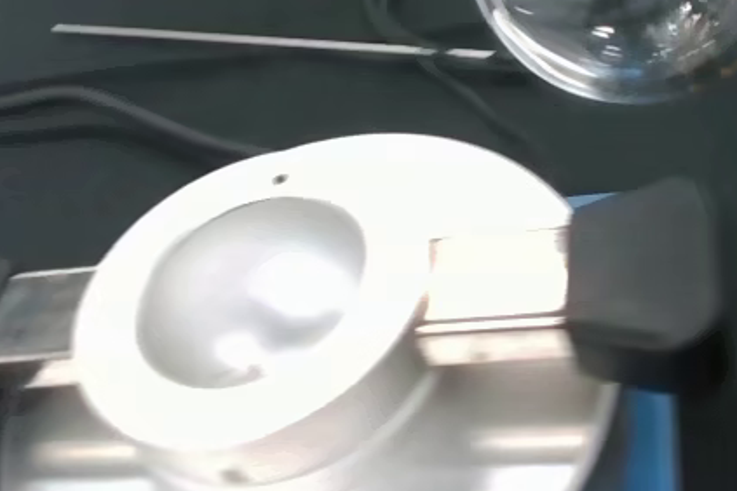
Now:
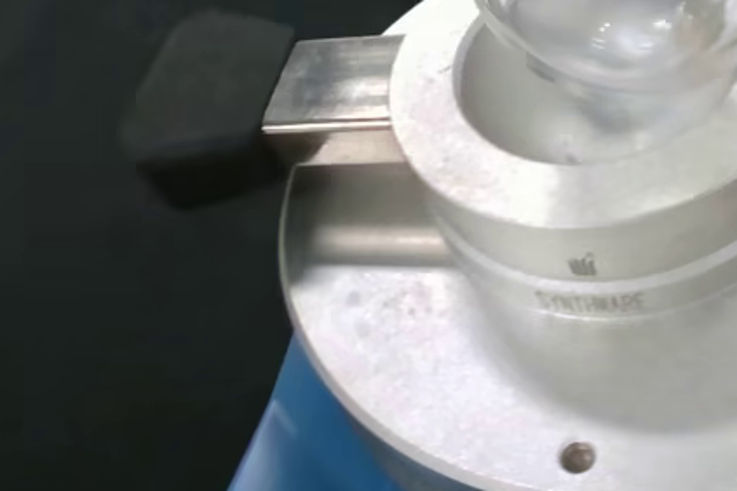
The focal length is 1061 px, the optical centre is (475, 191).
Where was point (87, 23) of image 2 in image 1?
out of view
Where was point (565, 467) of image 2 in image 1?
out of view
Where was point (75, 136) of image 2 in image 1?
out of view
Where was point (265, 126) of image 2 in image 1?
out of view
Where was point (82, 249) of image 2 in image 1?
out of view
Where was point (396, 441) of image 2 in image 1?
out of view
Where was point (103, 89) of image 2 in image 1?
out of view
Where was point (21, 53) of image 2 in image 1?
out of view
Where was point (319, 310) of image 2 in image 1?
out of view
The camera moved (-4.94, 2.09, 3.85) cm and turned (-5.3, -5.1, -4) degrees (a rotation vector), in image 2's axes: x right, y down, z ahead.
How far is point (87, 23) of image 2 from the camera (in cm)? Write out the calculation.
In image 1: out of view, so can't triangulate
Estimated depth ≈ 46.7 cm
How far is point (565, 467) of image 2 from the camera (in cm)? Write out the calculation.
In image 1: out of view, so can't triangulate
Estimated depth ≈ 17.8 cm
